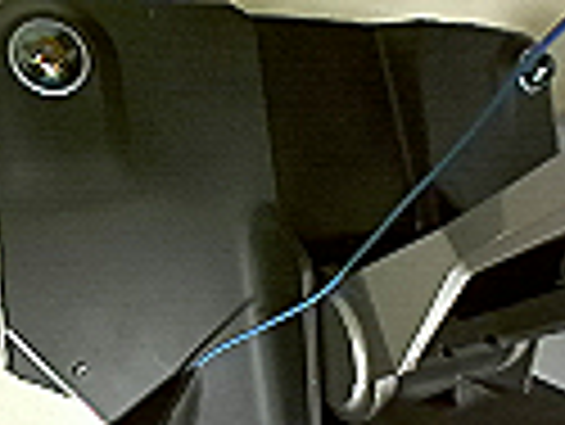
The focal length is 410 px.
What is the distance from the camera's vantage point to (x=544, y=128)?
1.771 ft

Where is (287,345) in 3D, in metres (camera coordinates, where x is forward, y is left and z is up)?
(0.342, -0.003, -0.111)

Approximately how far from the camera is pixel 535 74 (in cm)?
51.7

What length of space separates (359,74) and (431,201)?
0.163 meters

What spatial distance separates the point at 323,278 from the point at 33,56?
272mm

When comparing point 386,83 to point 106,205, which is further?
point 386,83

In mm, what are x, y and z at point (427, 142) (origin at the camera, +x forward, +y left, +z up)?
(459, -158, 77)

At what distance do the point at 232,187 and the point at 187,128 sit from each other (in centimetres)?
6.2

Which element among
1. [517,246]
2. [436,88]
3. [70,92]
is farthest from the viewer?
[436,88]

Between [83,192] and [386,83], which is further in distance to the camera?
[386,83]

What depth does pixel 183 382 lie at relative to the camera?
0.366ft

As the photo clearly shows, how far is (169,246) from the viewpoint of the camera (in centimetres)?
33.0

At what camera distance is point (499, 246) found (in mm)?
233

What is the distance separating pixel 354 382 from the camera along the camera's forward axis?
308mm

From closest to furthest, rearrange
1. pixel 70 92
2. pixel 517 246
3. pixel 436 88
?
pixel 517 246
pixel 70 92
pixel 436 88

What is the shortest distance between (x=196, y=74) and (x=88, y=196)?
13.5cm

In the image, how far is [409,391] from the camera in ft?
1.039

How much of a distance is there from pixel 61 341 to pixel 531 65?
580 mm

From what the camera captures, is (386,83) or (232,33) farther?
(386,83)

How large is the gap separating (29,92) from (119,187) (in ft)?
0.303

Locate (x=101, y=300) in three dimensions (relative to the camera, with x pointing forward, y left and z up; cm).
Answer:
(31.0, 14.0, -6.8)

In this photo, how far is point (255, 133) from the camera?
36.2 cm

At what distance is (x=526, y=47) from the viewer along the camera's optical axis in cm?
52.8
